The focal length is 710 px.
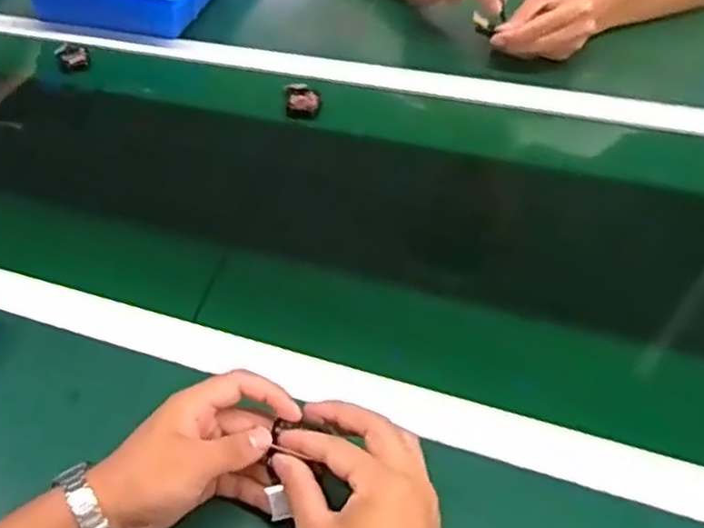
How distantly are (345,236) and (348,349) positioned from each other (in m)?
0.14

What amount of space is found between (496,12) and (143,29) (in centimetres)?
41.3

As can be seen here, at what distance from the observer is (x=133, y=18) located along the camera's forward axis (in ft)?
2.79

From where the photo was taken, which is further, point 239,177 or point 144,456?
point 239,177

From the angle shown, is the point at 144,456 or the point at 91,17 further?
the point at 91,17

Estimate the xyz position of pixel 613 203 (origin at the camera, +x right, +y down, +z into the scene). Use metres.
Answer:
(0.392, -0.097, 1.272)

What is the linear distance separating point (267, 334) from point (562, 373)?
0.33 m

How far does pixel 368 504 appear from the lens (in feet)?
1.27

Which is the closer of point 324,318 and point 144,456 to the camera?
point 144,456

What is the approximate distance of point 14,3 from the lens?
0.97m

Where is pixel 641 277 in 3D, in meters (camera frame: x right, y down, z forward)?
(0.434, 0.021, 1.282)

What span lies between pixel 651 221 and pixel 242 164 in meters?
0.70

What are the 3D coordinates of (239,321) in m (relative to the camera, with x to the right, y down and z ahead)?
(-0.145, 0.073, 0.889)

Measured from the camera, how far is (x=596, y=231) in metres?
1.29

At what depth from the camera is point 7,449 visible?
1.635 ft

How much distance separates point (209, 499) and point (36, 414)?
17.0 cm

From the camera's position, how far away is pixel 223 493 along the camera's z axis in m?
0.46

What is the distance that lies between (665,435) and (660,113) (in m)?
0.32

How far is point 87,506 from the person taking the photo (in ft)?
1.28

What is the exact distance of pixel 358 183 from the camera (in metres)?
0.88

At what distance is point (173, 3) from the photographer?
2.739ft
